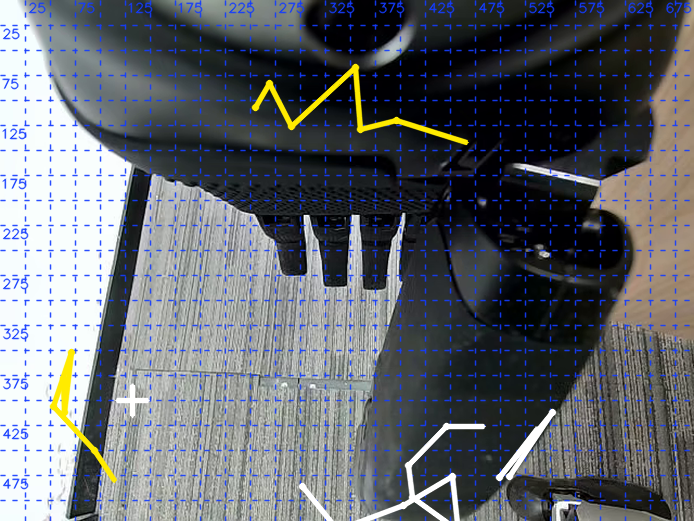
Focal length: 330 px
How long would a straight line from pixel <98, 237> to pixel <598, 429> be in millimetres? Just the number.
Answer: 937
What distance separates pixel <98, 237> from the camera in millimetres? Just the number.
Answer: 660
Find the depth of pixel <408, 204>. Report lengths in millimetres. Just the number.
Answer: 86
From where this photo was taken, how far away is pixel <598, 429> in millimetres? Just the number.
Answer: 463
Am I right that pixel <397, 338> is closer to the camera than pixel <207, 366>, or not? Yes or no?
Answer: yes
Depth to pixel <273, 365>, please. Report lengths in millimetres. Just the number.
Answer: 580
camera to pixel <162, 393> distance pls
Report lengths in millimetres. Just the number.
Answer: 608
